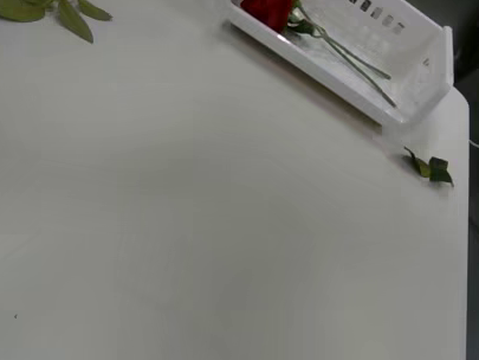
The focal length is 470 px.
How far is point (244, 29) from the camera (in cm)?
68.7
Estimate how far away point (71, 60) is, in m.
0.509
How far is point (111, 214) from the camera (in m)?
0.418
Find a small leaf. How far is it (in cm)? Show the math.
Position in the image: (66, 14)
Endpoints: (58, 6), (93, 40)
Span in pixels = sqrt((93 - 58)^2 + (40 - 6)^2) = 49 px
Physical span: about 6.0 cm
Depth = focal length * physical span / span in pixels = 470 * 6.0 / 49 = 57.6 cm
